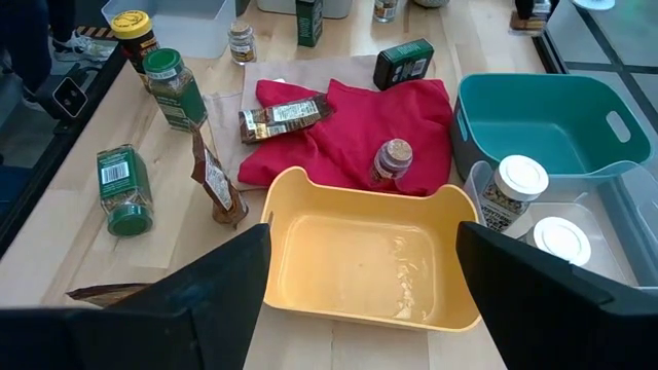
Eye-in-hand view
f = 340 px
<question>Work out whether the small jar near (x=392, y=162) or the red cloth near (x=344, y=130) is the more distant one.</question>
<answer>The red cloth lies farther out.</answer>
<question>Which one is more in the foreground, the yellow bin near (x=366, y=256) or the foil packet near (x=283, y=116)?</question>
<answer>The yellow bin, I think.</answer>
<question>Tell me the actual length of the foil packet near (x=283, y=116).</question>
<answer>13cm end to end.</answer>
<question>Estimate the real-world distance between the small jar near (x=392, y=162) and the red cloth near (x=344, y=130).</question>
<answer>Roughly 10cm.</answer>
